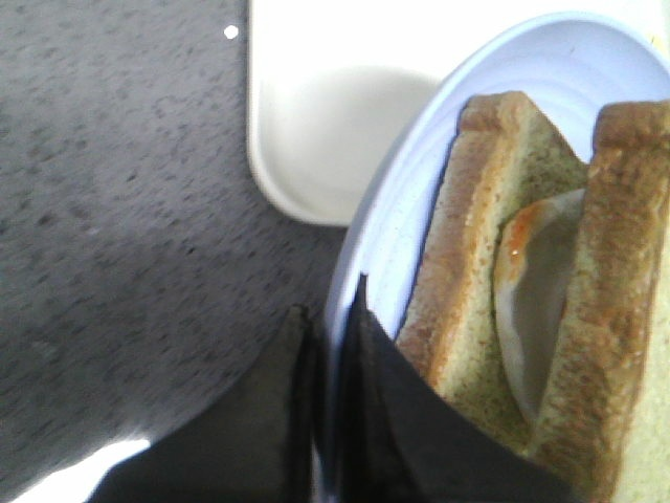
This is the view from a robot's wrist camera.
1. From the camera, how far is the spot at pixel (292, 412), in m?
It's roughly 0.075 meters from the lens.
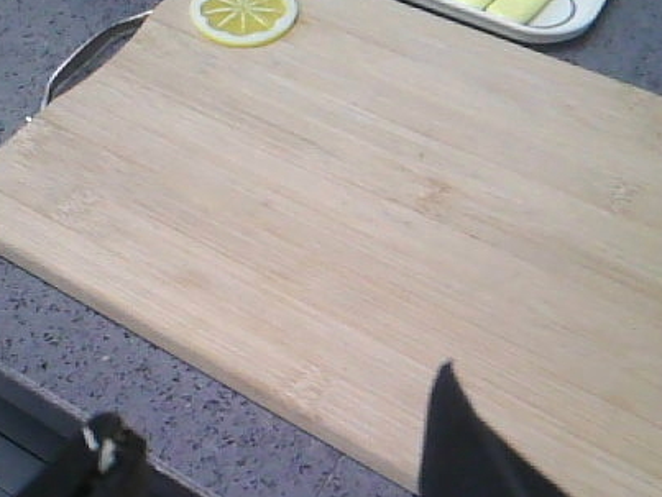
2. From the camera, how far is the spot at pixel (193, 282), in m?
It's roughly 0.333 meters from the lens.
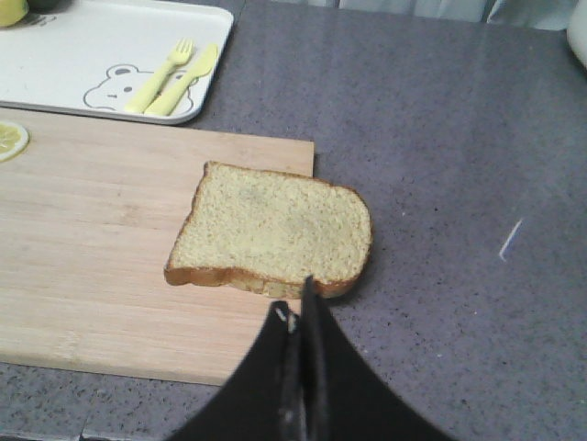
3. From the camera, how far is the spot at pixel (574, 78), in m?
It's roughly 0.597 meters from the lens.
